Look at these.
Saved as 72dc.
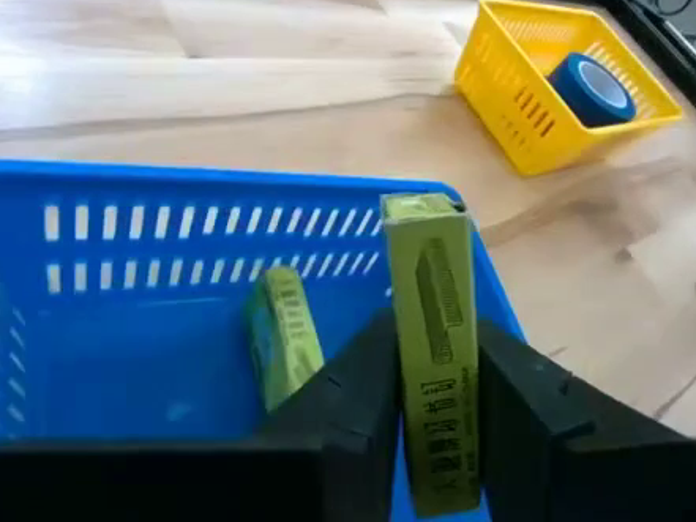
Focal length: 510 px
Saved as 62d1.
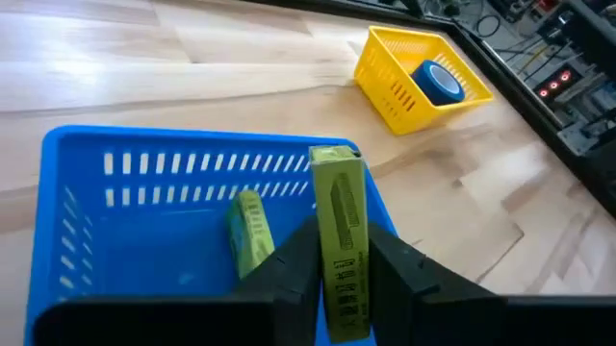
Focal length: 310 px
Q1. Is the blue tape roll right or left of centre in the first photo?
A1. right

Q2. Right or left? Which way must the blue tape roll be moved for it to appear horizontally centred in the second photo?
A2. left

